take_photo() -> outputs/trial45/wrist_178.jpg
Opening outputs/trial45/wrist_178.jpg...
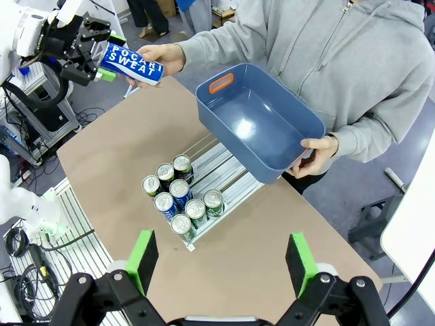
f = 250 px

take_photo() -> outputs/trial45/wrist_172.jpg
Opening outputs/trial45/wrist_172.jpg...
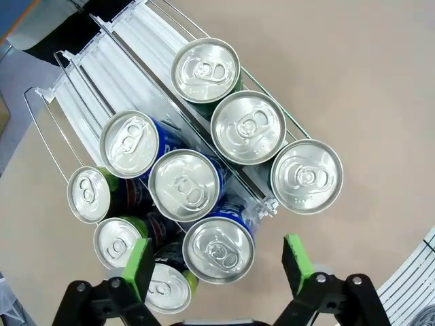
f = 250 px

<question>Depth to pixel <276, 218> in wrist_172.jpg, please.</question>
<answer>It's roughly 30 cm from the lens.</answer>
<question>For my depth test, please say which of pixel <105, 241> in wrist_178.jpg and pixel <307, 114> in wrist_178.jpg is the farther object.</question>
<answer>Pixel <105, 241> in wrist_178.jpg, I'd say.</answer>
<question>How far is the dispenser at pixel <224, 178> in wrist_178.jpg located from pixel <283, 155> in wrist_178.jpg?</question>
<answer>24 cm or so.</answer>
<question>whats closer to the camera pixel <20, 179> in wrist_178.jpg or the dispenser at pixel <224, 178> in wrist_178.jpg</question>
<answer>That would be the dispenser at pixel <224, 178> in wrist_178.jpg.</answer>
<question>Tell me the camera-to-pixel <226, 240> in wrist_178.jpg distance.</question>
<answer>71 cm or so.</answer>
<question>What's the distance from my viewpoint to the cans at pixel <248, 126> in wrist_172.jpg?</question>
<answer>It's roughly 16 cm from the lens.</answer>
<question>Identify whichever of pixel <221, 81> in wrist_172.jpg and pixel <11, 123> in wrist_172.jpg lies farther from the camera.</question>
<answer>Pixel <11, 123> in wrist_172.jpg sits farther back.</answer>
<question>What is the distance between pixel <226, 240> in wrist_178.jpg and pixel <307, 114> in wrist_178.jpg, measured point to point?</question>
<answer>My estimate is 42 cm.</answer>
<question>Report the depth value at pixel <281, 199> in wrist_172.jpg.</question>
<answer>16 cm.</answer>
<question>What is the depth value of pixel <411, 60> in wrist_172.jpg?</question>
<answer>Around 27 cm.</answer>
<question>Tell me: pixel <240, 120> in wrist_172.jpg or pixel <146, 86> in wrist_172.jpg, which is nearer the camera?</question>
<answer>It's pixel <240, 120> in wrist_172.jpg.</answer>
